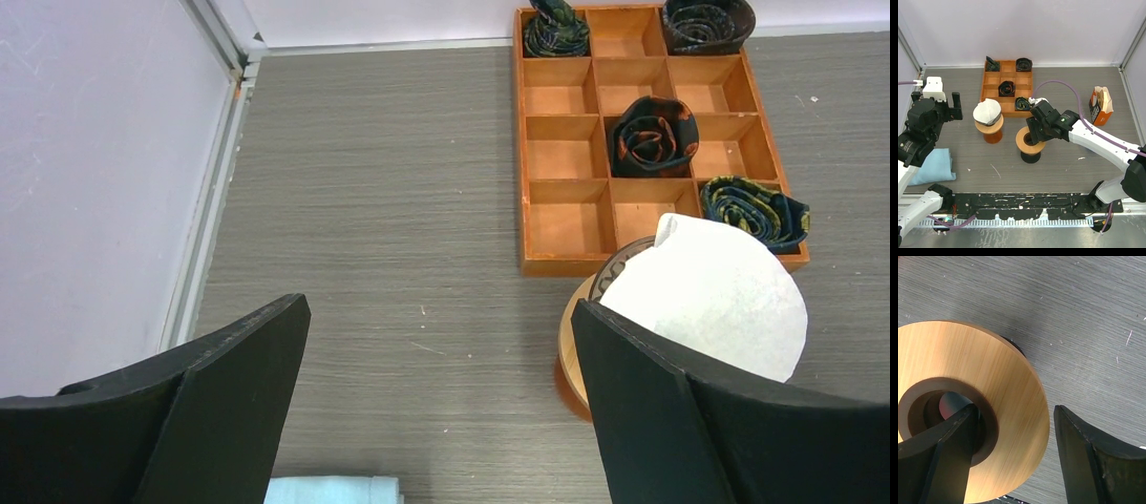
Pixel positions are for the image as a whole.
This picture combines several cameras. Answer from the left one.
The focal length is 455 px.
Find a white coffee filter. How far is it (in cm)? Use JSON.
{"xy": [714, 300], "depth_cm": 23.7}
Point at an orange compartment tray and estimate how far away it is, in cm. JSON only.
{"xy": [557, 157], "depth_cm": 52.6}
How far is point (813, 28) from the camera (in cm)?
58.4
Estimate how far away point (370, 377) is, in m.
0.445
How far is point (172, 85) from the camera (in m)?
0.539
